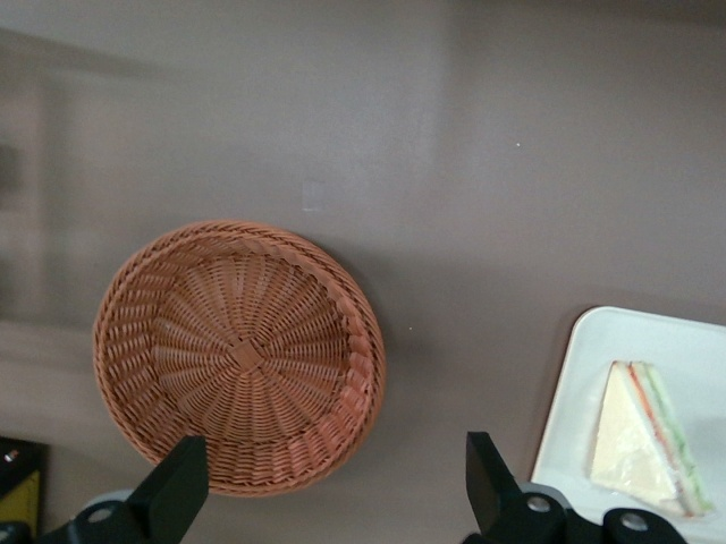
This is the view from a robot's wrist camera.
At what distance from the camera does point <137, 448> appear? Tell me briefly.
Point <137, 448> lies at roughly 45.7cm from the camera.
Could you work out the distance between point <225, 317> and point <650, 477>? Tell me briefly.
The Euclidean distance from point <225, 317> to point <650, 477> measures 46.0cm.
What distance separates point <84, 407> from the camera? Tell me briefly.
The camera is separated from point <84, 407> by 51.4cm.
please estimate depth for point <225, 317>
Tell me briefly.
From the viewpoint of this photo, point <225, 317> is 47.7cm away.
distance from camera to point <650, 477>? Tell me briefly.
In this image, the depth of point <650, 477> is roughly 42.8cm.
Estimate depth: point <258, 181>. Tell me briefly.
Point <258, 181> lies at roughly 46.3cm from the camera.
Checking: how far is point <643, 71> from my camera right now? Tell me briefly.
Seen from the camera, point <643, 71> lies at a depth of 43.6cm.
